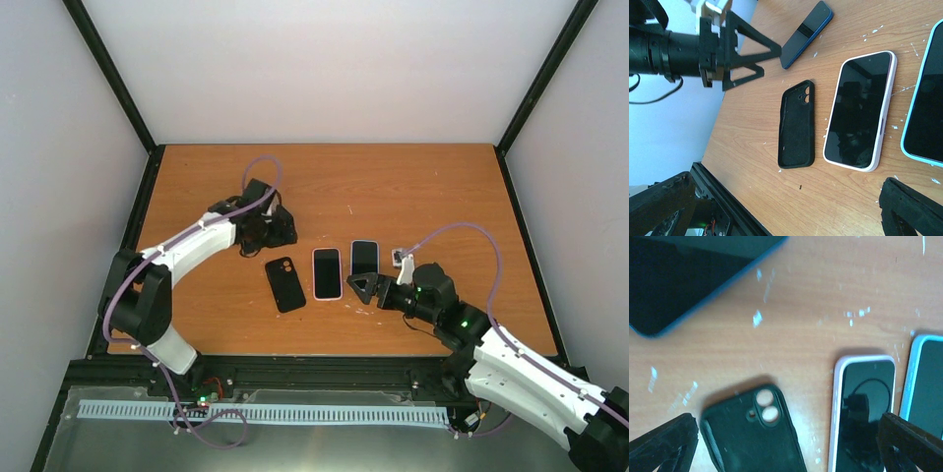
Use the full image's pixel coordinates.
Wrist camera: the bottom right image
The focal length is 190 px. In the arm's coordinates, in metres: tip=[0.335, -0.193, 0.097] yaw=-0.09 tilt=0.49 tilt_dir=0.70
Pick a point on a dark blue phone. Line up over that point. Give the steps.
Dark blue phone: pixel (683, 275)
Going straight down, the gripper lands at: (754, 384)
Offset right in the image ≈ -0.053 m
Offset up in the image ≈ 0.089 m
Image right, in the arm's axes = (cos(yaw), sin(yaw)) = (cos(-0.09), sin(-0.09)) = (0.996, -0.090)
Image up, in the arm's axes = (-sin(yaw), cos(yaw)) = (0.090, 0.996)
Move = offset right * image right + offset up * image up = -0.053 * (0.996, -0.090) + 0.089 * (0.090, 0.996) = (-0.045, 0.093) m
New position = tip + move = (0.335, -0.193) + (-0.045, 0.093) = (0.290, -0.100) m
Distance to move = sqrt((-0.045)^2 + 0.093^2) = 0.103 m
Lined up to begin with (within 0.02 m)? 0.103 >= 0.02, so no
